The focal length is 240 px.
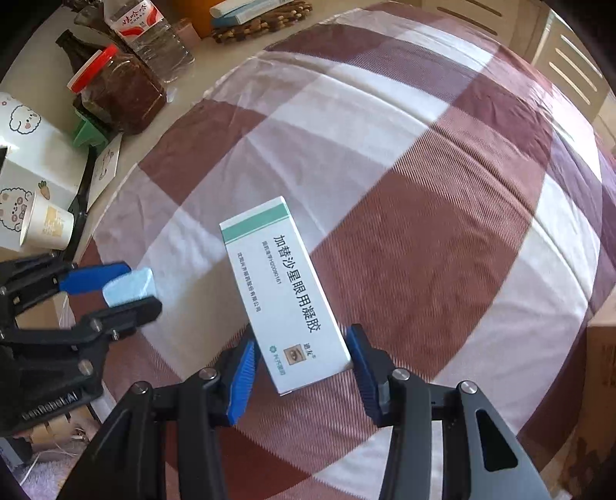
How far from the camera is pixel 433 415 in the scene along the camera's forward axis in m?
0.06

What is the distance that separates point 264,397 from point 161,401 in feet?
0.26

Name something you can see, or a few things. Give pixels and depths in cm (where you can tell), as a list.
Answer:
- white box (285,292): 10.4 cm
- red-lidded jar (123,92)

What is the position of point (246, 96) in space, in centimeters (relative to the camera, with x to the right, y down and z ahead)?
(-5.3, -15.9, 17.6)

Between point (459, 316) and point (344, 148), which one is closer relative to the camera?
point (459, 316)

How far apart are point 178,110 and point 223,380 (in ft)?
0.90

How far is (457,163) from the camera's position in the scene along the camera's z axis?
12.8cm

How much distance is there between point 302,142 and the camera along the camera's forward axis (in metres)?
0.15

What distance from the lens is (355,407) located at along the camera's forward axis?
4.64 inches

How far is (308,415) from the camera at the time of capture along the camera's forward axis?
0.12 metres

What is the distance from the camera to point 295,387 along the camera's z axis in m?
0.09

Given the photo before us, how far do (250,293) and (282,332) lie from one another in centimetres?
2.3

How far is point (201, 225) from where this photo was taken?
0.16 metres

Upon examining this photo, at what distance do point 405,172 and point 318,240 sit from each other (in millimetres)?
73

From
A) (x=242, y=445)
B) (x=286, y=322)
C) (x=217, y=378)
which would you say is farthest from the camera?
(x=242, y=445)

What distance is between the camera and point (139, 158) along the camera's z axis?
195 millimetres

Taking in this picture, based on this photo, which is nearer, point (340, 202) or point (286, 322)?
point (286, 322)

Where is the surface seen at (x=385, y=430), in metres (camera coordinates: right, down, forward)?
(0.049, 0.099, 0.111)
